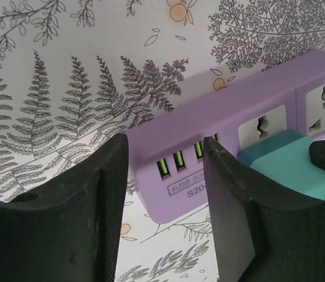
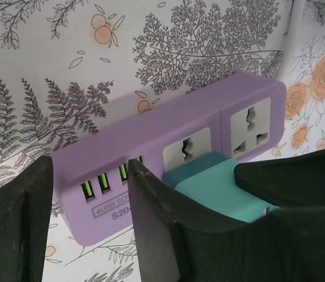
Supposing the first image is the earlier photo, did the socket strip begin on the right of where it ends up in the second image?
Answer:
Yes.
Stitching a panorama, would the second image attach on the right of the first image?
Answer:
Yes.
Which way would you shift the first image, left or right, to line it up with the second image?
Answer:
Left.
